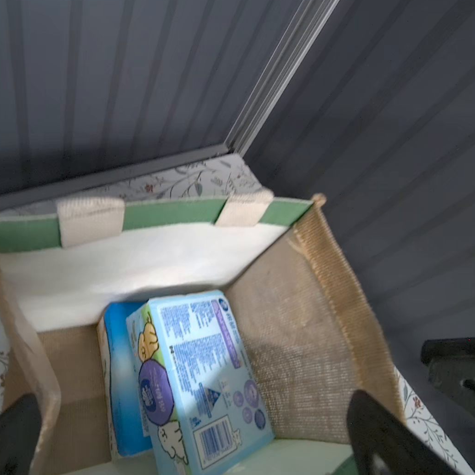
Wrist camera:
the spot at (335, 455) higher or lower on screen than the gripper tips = lower
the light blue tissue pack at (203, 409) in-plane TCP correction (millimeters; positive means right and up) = (+9, -146)
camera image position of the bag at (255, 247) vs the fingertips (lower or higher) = higher
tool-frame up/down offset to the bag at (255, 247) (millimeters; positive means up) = -53
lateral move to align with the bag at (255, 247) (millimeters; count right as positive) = +58
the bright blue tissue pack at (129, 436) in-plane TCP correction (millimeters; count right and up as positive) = (-55, -187)
